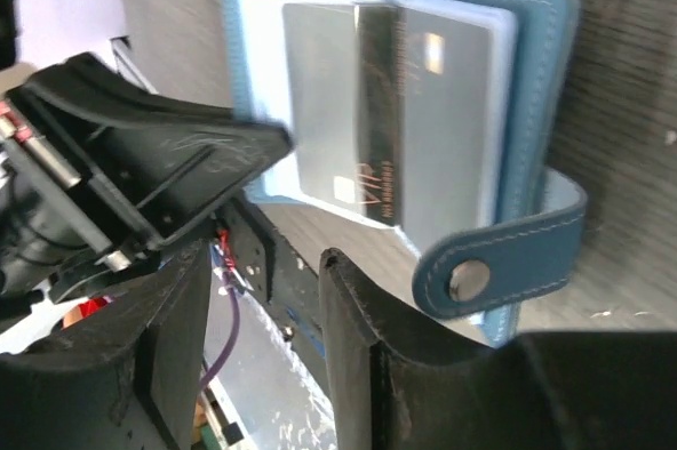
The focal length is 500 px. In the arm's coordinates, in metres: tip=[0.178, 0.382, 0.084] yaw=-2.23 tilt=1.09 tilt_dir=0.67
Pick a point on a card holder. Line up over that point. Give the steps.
Card holder: at (495, 265)
Where the gripper would land: (419, 197)
Gap right in the picture ≈ 0.052 m
Gap up in the picture ≈ 0.028 m, ignoring height (the point only appears below the landing spot because of the viewpoint)
Picture right, in the arm's axes = (cos(yaw), sin(yaw)) = (cos(-2.23), sin(-2.23)) = (-0.612, -0.790)
Picture up, in the arm's axes = (-sin(yaw), cos(yaw)) = (0.790, -0.612)
Move = gap right × picture right + gap up × picture up = 0.052 × (-0.612, -0.790) + 0.028 × (0.790, -0.612) = (-0.010, -0.058) m
Goal = tip + move = (0.178, 0.382) + (-0.010, -0.058) = (0.168, 0.324) m
Distance to move = √((-0.010)² + (-0.058)²) = 0.059 m
Lined up to begin with (within 0.02 m)? 0.059 ≥ 0.02, so no
